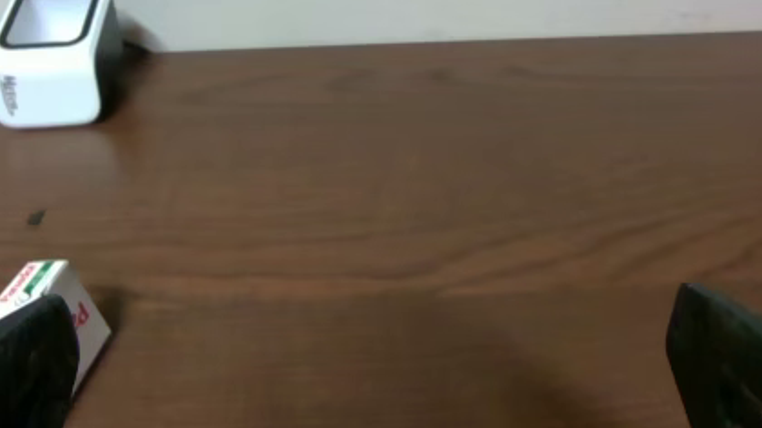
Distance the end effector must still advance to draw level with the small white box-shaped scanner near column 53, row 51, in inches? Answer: It's 14.6 inches.
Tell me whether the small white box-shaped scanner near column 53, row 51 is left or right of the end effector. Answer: Left!
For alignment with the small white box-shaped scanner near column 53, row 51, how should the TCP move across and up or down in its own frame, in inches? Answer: Move the gripper 9.6 inches to the left and 2.6 inches down.
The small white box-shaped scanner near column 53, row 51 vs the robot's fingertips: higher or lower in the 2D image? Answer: The small white box-shaped scanner near column 53, row 51 is higher in the 2D image.
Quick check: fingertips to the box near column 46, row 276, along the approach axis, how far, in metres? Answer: About 0.140 metres, forward only.
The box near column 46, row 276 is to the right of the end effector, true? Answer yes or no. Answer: No
